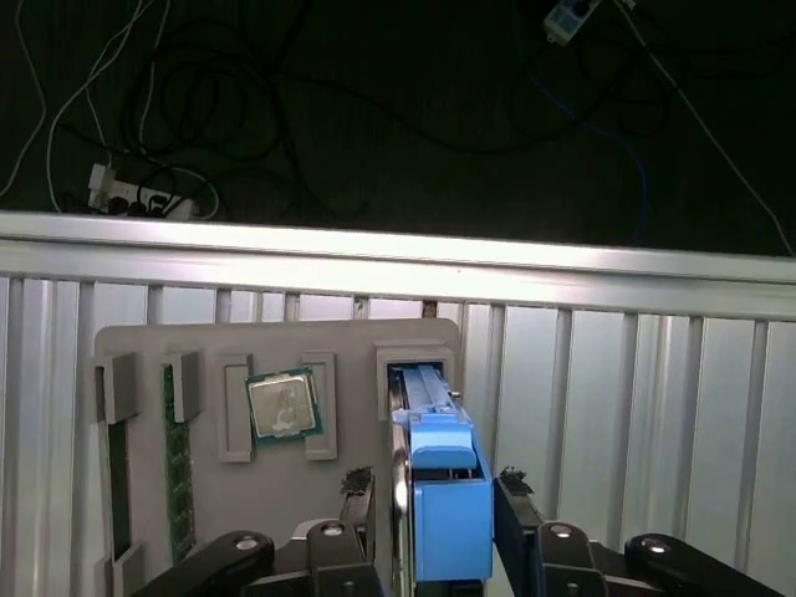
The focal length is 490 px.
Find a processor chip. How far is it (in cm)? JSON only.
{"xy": [282, 406], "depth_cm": 26.6}
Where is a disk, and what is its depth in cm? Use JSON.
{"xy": [448, 522], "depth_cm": 13.0}
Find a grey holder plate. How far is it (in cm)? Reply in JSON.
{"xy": [151, 343], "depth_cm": 27.2}
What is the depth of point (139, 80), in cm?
107.7
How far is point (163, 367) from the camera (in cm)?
25.1
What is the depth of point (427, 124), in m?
1.084
